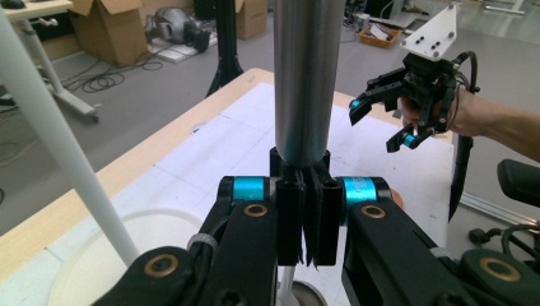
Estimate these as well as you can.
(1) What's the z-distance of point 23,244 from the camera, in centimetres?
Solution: 41cm.
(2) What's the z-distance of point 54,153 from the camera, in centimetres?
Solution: 20cm.
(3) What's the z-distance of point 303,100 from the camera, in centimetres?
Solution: 8cm.
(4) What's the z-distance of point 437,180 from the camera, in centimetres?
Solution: 52cm.
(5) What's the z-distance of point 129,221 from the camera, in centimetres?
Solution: 41cm.
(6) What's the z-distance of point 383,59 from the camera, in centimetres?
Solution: 251cm.
